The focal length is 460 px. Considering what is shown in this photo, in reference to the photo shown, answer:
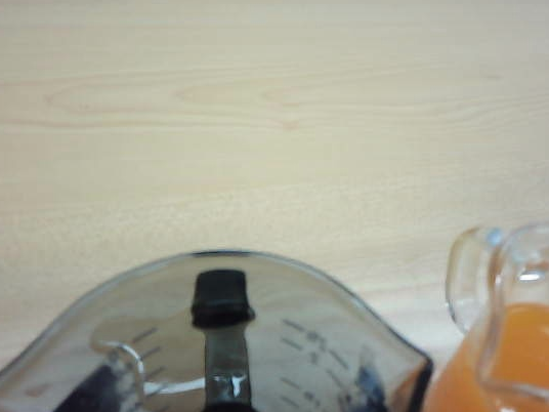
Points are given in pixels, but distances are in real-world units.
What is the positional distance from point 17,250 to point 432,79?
0.863 ft

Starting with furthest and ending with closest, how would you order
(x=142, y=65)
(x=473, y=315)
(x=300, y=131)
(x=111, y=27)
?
(x=111, y=27) → (x=142, y=65) → (x=300, y=131) → (x=473, y=315)

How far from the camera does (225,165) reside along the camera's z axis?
8.49 inches

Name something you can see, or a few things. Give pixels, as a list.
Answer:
- measuring cup (205, 365)

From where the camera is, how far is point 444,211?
0.209 m

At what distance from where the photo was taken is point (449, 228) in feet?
0.658

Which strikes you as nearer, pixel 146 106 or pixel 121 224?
pixel 121 224

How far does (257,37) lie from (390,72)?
0.096 metres

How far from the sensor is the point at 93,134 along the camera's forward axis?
222 millimetres

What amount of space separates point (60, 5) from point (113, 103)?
0.468 ft

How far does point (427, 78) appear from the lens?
0.310m

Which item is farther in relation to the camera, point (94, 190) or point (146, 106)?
point (146, 106)

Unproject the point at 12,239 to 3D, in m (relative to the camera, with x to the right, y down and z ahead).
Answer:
(-0.095, 0.012, 0.170)

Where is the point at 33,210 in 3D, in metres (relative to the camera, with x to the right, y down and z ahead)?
(-0.093, 0.002, 0.181)

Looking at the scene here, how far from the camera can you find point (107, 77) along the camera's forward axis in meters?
0.264

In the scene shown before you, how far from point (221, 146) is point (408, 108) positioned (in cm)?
12.0

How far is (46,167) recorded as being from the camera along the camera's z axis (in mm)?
201

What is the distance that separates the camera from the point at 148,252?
6.76 inches
